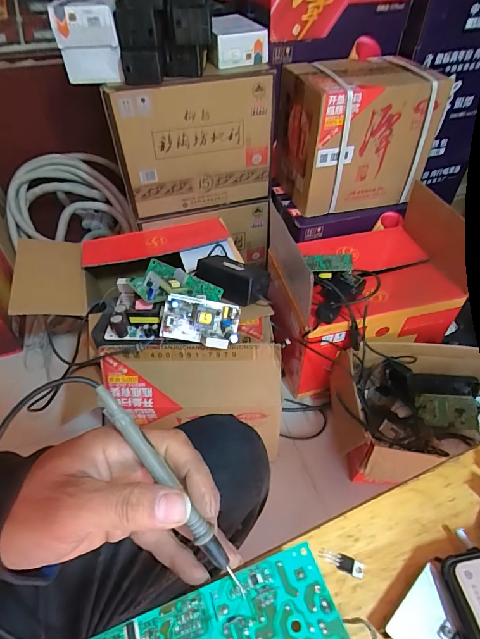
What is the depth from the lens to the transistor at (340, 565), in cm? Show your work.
Edges: (319, 552), (364, 575)
Actual size across the view ≈ 3.6 cm
Size in pixels = √((364 - 319)² + (575 - 552)²) = 51 px
Focal length ≈ 370 px
Distance = focal length × actual size / size in pixels = 370 × 3.6 / 51 = 26.1 cm
